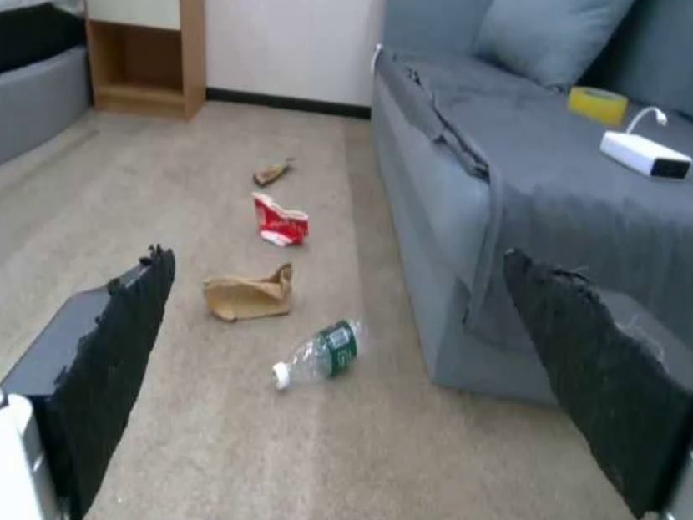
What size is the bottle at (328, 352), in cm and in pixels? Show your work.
Physical size ≈ 15.9 cm
Edge pixels: (274, 380), (358, 338)
Size in the image = √((358 − 274)² + (380 − 338)²) = 94 px
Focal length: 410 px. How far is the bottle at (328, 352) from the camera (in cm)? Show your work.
Depth = focal length × physical size ÷ size in the image = 410 × 15.9 ÷ 94 = 69.4 cm
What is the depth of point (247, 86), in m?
2.007
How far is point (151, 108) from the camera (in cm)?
174.0
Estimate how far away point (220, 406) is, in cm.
66.7
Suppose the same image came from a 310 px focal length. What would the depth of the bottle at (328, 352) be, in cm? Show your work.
Depth = focal length × physical size ÷ size in the image = 310 × 15.9 ÷ 94 = 52.4 cm
